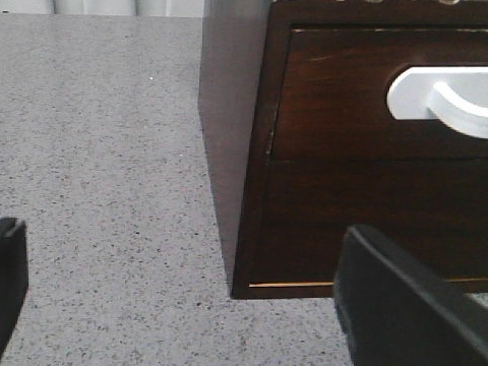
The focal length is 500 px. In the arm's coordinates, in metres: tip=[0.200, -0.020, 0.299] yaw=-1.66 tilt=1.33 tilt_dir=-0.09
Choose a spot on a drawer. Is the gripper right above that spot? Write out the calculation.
Drawer: at (339, 93)
Where the gripper would land: below the image
Offset right in the image ≈ 0.080 m
Offset up in the image ≈ 0.140 m
Image right, in the arm's axes = (cos(yaw), sin(yaw)) = (cos(-1.66), sin(-1.66)) = (-0.089, -0.996)
Image up, in the arm's axes = (-sin(yaw), cos(yaw)) = (0.996, -0.089)
Move = offset right × image right + offset up × image up = 0.080 × (-0.089, -0.996) + 0.140 × (0.996, -0.089) = (0.132, -0.092) m
Goal = tip + move = (0.200, -0.020) + (0.132, -0.092) = (0.332, -0.112) m
Distance to move = √(0.132² + (-0.092)²) = 0.161 m
Lined up (within 0.02 m)? 0.161 ≥ 0.02, so no
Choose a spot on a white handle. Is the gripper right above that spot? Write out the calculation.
White handle: at (460, 99)
Where the gripper would land: below the image
Offset right in the image ≈ 0.131 m
Offset up in the image ≈ 0.124 m
Image right, in the arm's axes = (cos(yaw), sin(yaw)) = (cos(-1.66), sin(-1.66)) = (-0.089, -0.996)
Image up, in the arm's axes = (-sin(yaw), cos(yaw)) = (0.996, -0.089)
Move = offset right × image right + offset up × image up = 0.131 × (-0.089, -0.996) + 0.124 × (0.996, -0.089) = (0.112, -0.142) m
Goal = tip + move = (0.200, -0.020) + (0.112, -0.142) = (0.312, -0.162) m
Distance to move = √(0.112² + (-0.142)²) = 0.181 m
Lined up (within 0.02 m)? 0.181 ≥ 0.02, so no
